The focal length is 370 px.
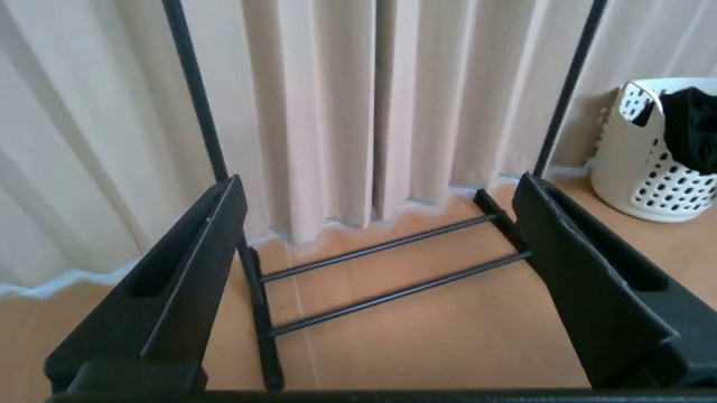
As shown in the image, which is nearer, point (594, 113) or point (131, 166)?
point (131, 166)

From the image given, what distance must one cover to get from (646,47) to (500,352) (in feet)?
3.23

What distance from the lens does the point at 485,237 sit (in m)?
1.09

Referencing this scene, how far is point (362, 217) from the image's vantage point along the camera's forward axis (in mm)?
1067

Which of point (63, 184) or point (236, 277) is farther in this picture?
point (236, 277)

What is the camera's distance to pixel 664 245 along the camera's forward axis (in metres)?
1.05

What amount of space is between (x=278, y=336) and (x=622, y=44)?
3.972ft

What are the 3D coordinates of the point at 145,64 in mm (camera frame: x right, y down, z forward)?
(-426, -274, 738)

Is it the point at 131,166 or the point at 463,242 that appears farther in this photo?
the point at 463,242

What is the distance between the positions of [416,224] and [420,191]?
102mm

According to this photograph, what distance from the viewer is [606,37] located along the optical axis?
102.0cm

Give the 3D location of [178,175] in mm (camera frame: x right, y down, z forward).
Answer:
(-444, -61, 917)

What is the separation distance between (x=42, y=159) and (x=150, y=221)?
0.839ft

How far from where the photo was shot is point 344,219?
111.1 cm

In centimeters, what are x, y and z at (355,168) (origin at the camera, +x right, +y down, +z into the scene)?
(-0.1, -8.3, 97.5)

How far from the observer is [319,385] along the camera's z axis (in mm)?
771

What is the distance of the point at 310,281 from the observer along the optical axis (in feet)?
3.23

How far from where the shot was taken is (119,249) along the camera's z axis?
98.7 cm

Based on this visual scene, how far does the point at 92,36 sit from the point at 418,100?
710 millimetres

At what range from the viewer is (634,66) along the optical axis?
1115mm

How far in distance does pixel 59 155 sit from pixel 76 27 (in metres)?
0.28

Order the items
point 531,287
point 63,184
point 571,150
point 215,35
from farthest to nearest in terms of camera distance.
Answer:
point 571,150 → point 531,287 → point 63,184 → point 215,35

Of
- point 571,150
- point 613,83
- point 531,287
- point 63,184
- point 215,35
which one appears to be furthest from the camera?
point 571,150
